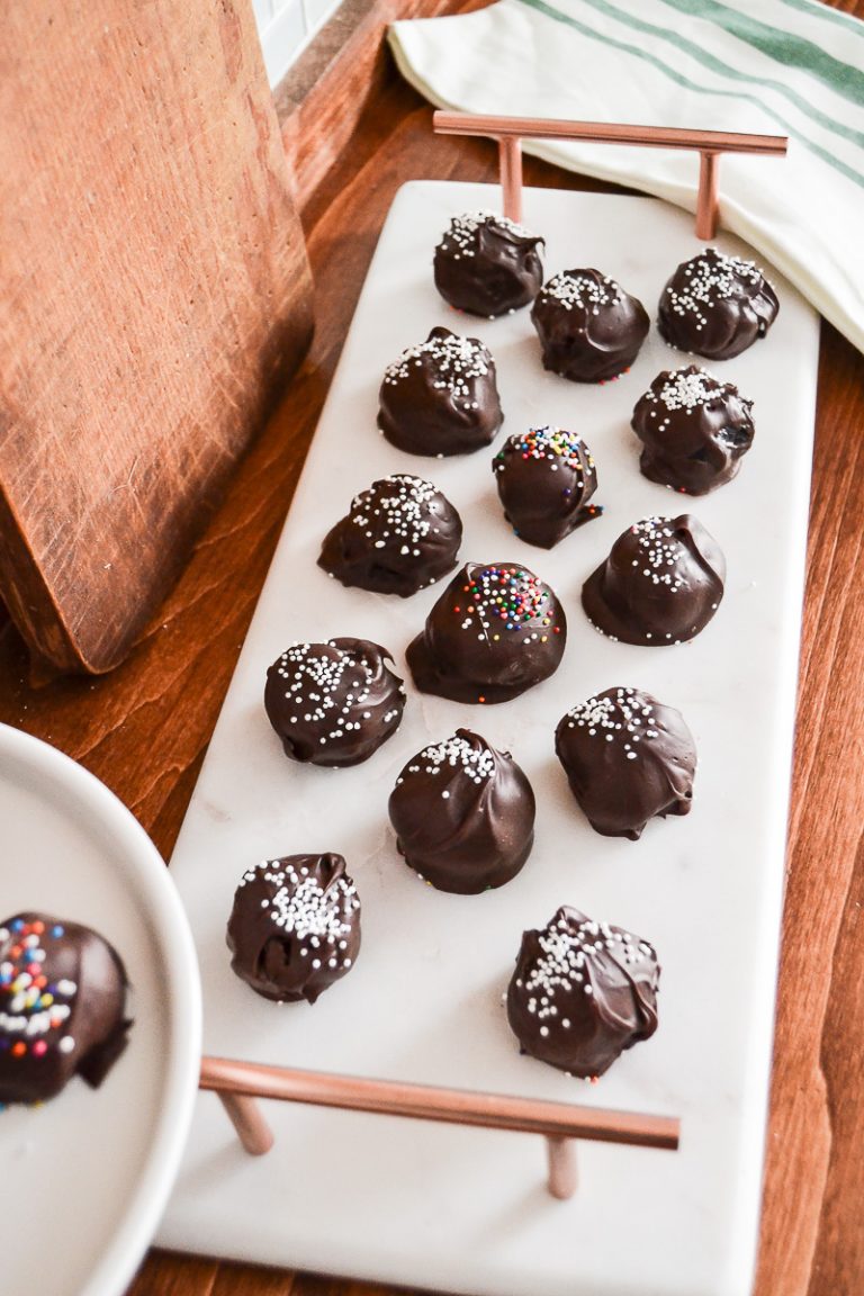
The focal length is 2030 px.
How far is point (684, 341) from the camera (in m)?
0.616
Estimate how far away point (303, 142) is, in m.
0.683
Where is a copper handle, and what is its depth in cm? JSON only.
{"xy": [609, 135], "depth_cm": 61.7}
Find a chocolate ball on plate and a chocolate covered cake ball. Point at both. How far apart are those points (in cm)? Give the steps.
Chocolate ball on plate: pixel (462, 815), depth ≈ 50.7 cm
Chocolate covered cake ball: pixel (582, 993), depth ≈ 47.8 cm
Gap across the image ≈ 4.9 cm
Depth gap = 50.7 - 47.8 = 2.9 cm
Distance = sqrt(gap across the image^2 + depth gap^2) = sqrt(4.9^2 + 2.9^2) = 5.7 cm
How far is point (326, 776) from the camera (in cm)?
54.1
